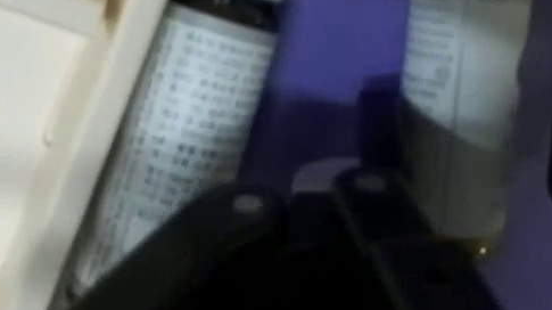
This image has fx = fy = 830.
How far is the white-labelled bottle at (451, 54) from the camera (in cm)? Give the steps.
Real size ≈ 2.1 cm
Edges: (406, 48), (519, 63)
Size in pixels = √((519 − 406)² + (63 − 48)²) = 114 px
Distance from the camera = focal length × real size ÷ size in pixels = 830 × 2.1 ÷ 114 = 15.3 cm
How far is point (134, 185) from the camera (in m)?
0.148
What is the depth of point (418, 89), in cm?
16.0
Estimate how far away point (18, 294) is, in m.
0.149
